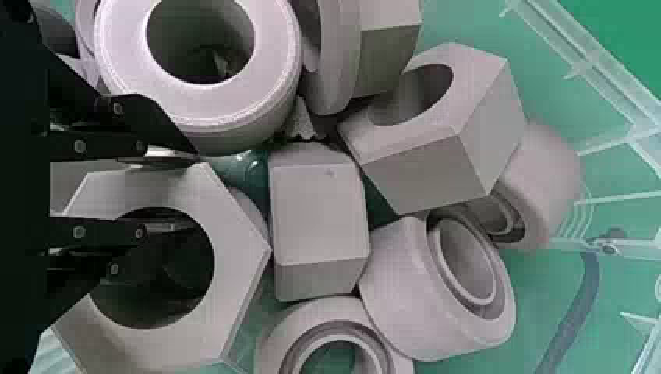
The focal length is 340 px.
> Estimate depth: the spot at x=569, y=84.
A. 17.9 cm
B. 85.6 cm
C. 39.1 cm
A
> Estimate depth: the spot at x=538, y=345.
A. 9.6 cm
B. 5.0 cm
C. 18.5 cm
C
> Estimate depth: the spot at x=206, y=187.
A. 5.2 cm
B. 8.6 cm
C. 14.5 cm
D. 24.3 cm
C
> Estimate depth: the spot at x=354, y=159.
A. 6.8 cm
B. 18.6 cm
C. 11.3 cm
D. 30.8 cm
B
> Estimate depth: the spot at x=245, y=136.
A. 17.9 cm
B. 55.1 cm
C. 26.1 cm
D. 37.9 cm
A
> Estimate depth: the spot at x=282, y=33.
A. 17.7 cm
B. 7.3 cm
C. 4.7 cm
D. 11.3 cm
A
> Can you tell how far the spot at x=134, y=30 is from the camera?
A. 35.5 cm
B. 16.2 cm
C. 78.0 cm
B
> Could you work out the distance between the spot at x=569, y=84 and the spot at x=206, y=187?
A. 19.3 cm
B. 10.5 cm
A
